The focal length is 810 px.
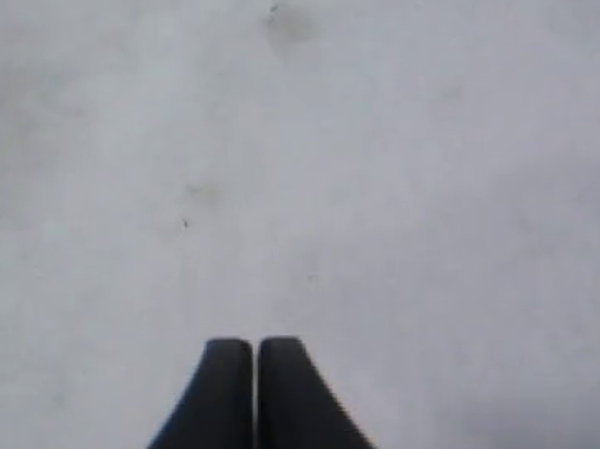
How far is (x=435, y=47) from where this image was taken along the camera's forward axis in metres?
0.243

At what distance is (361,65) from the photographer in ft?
0.809

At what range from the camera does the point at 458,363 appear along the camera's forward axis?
20.5 centimetres

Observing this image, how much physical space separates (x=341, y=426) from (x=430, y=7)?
0.606ft

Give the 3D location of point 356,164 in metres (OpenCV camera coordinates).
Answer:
(0.016, -0.017, 0.233)

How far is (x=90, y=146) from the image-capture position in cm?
25.8

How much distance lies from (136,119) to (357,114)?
72 millimetres

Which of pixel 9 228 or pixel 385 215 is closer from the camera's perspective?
pixel 385 215

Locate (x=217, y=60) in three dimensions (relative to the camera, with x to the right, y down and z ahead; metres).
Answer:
(-0.027, -0.054, 0.260)

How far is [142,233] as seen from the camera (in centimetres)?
24.0

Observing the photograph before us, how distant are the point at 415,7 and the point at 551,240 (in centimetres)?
8.6

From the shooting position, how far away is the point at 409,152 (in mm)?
231

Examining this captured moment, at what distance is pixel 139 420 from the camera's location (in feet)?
0.714

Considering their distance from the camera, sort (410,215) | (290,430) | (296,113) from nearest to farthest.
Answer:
(290,430) < (410,215) < (296,113)

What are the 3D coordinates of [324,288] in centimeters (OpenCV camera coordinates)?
(0.7, 1.7, 22.1)

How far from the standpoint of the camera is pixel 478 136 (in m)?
0.228

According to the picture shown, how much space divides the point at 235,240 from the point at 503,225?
7.4cm

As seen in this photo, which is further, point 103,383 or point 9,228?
point 9,228

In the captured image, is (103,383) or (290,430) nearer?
(290,430)

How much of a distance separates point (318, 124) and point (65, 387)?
10.5 cm

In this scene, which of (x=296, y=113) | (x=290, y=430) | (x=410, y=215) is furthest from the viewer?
(x=296, y=113)

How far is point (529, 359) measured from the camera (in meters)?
0.202

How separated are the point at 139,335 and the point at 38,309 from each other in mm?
35
